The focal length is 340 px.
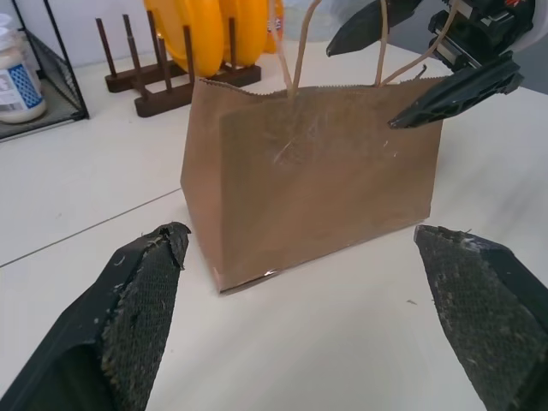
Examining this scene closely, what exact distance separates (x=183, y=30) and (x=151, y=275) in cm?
51.0

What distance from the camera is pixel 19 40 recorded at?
433 mm

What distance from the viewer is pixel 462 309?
0.079m

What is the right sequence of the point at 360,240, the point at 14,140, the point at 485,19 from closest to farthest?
the point at 485,19 < the point at 360,240 < the point at 14,140

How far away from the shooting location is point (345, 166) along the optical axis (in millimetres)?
247

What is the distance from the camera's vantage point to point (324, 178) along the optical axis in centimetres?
24.5

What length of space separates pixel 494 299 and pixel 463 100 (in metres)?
0.173

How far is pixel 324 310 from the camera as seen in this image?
252 millimetres

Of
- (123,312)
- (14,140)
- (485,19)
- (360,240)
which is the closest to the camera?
(123,312)

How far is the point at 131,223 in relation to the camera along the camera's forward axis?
0.314 m

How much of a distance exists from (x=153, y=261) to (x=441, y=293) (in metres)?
0.074

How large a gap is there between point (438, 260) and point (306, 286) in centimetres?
18.5

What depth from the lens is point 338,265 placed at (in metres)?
0.284

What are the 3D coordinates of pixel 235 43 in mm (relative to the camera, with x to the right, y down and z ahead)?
(-63, -262, 538)

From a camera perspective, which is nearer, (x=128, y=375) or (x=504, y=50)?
(x=128, y=375)

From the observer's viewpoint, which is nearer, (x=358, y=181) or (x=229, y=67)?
(x=358, y=181)

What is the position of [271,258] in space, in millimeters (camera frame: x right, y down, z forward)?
(-2, 40, 264)

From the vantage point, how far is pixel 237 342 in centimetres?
23.1

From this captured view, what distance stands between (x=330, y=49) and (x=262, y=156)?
0.116 m

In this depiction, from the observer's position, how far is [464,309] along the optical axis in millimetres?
78

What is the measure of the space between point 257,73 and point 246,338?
1.493 ft

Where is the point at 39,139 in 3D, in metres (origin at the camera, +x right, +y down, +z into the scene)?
(-0.302, -0.086, 0.430)
